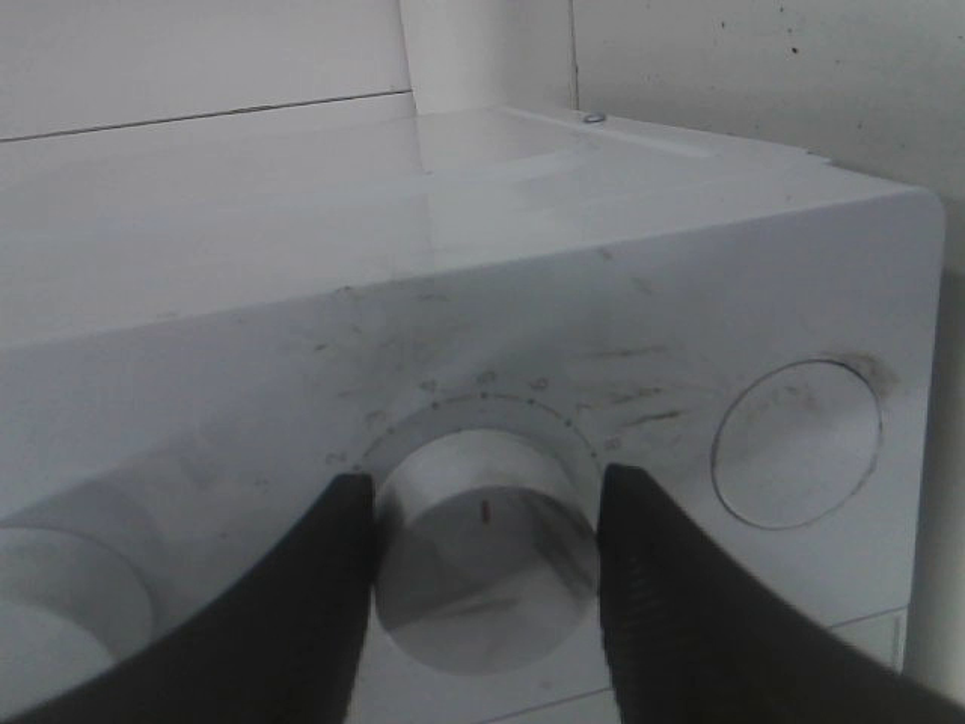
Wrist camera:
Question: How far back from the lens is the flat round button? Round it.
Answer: 14 cm

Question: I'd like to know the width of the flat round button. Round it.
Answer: 4 cm

